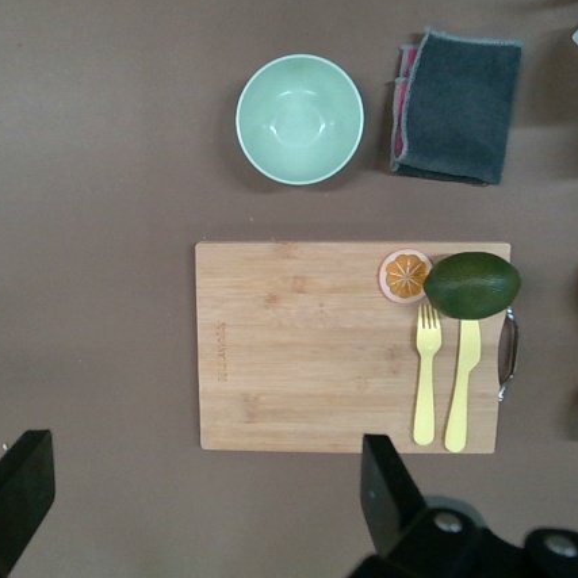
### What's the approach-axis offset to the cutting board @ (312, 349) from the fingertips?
Around 15.7 in forward.

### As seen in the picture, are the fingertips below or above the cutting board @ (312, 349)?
In the picture, the fingertips are below the cutting board @ (312, 349).

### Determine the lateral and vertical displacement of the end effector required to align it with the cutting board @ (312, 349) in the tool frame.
It's 3.4 in to the right and 3.5 in down in the gripper's frame.

